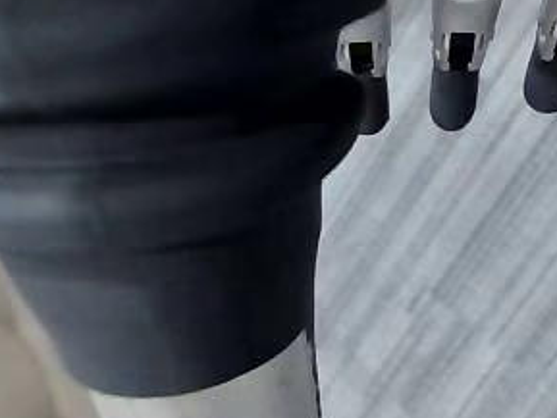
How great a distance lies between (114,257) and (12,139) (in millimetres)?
14

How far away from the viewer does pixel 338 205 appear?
30.89 inches

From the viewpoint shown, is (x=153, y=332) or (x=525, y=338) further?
(x=525, y=338)

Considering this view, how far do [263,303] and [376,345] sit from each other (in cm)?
64.8

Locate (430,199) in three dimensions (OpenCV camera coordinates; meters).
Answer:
(0.184, -0.012, 0.685)

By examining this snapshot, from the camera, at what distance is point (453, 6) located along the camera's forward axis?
0.478 ft

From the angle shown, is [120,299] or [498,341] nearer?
[120,299]

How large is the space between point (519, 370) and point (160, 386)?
57.6cm

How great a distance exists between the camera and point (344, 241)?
759 mm

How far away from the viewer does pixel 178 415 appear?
6.6cm

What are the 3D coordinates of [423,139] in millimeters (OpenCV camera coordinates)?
(182, -87, 718)

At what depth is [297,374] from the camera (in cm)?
7.4

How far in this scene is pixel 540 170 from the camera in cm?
59.9

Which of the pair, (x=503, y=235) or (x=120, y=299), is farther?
(x=503, y=235)

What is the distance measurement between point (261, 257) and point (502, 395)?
581 millimetres

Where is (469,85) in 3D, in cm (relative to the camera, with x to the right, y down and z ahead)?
(5.8, -3.8, 17.3)

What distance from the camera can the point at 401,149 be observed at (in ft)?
2.416

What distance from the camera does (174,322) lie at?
0.061 metres

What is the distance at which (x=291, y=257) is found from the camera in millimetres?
66

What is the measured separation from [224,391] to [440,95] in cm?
13.8
